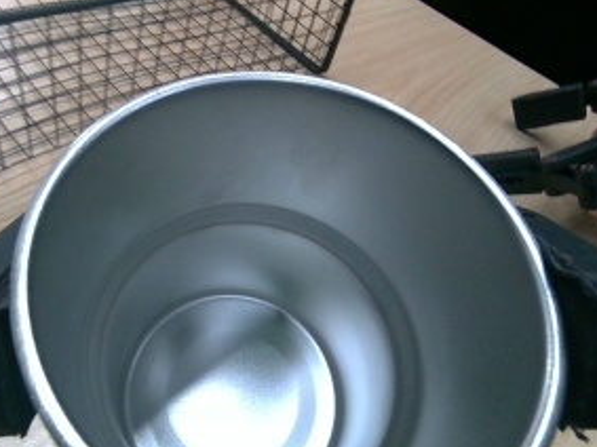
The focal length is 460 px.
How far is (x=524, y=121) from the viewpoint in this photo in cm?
33.8

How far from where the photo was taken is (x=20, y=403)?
0.068m

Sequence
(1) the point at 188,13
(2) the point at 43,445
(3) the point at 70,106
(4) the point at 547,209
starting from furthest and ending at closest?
(1) the point at 188,13 → (4) the point at 547,209 → (3) the point at 70,106 → (2) the point at 43,445

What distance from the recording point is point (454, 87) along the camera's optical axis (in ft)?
1.187

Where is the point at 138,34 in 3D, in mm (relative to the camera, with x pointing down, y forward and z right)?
(-127, 299, -108)

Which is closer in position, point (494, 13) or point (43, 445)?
point (43, 445)

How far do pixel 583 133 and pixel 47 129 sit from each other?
0.361 m

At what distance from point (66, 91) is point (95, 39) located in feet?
0.189

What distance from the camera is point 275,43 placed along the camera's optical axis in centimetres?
33.5

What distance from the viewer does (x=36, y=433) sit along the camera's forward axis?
14.6 cm

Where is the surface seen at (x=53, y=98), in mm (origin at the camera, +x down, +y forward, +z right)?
(-70, 241, -136)

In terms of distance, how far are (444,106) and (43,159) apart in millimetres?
267

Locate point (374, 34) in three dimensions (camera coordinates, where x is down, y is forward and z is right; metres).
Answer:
(-0.152, 0.380, 0.060)

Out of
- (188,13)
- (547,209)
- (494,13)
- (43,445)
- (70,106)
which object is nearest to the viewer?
(43,445)

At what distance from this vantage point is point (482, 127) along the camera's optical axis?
34.0 cm

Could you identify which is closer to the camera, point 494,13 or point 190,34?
point 190,34

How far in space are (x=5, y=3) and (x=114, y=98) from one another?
0.127 m

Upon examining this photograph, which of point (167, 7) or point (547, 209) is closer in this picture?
point (547, 209)

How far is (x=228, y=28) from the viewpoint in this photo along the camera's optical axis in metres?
0.332

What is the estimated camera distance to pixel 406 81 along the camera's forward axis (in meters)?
0.349

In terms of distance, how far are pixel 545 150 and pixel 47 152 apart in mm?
320

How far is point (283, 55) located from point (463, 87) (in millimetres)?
142

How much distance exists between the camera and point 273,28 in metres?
0.347
